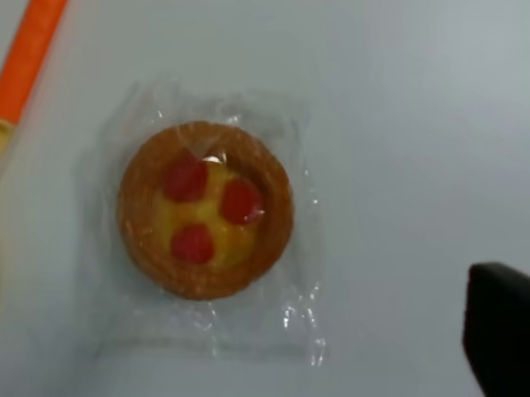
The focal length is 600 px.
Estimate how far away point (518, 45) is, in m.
0.284
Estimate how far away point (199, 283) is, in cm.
24.8
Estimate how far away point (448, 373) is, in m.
0.280
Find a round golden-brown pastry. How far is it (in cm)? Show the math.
Position in the image: (206, 198)
Endpoints: (141, 146), (266, 270)
Span in the image = √((266 - 141)² + (270 - 146)²) = 176 px
Physical span ≈ 7.4 cm
Distance from the camera = focal length × physical span / span in the image = 600 × 7.4 / 176 = 25.2 cm
